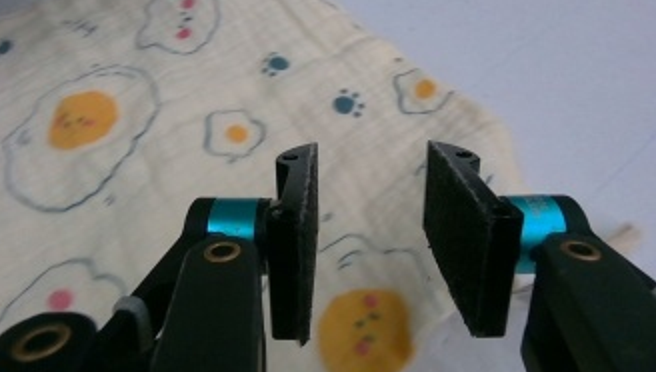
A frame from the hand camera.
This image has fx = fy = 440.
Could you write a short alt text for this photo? A black two-jawed gripper with shiny blue bands reaches over a patterned cream fabric on a pale surface.
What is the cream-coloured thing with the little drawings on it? It is a piece of thin cloth printed with fried eggs and paw prints.
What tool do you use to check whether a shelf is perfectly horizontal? A spirit level
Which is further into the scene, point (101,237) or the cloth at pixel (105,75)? Seen from the camera, of point (101,237) and the cloth at pixel (105,75) the further one is the cloth at pixel (105,75).
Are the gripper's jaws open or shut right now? The gripper is open, with a clear gap between its two jaws.
